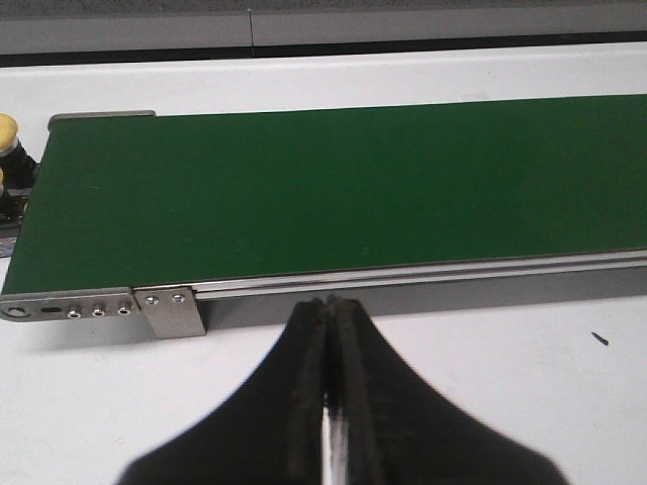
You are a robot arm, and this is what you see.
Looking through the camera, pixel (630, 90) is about 53.5 centimeters away.
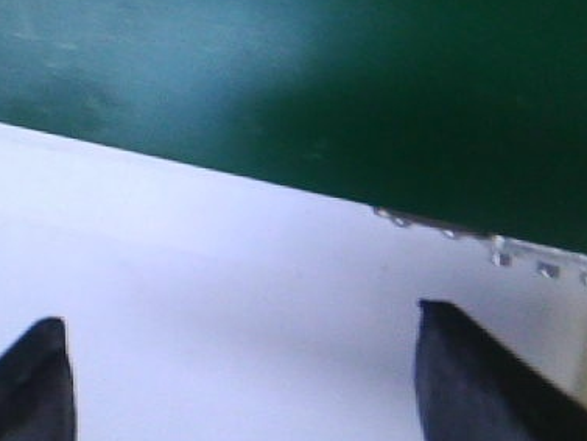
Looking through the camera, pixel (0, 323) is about 31.2 centimeters away.
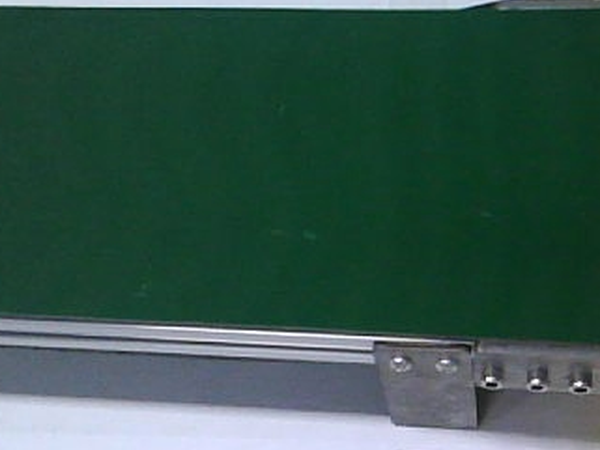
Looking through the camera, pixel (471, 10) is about 37.3 centimeters away.
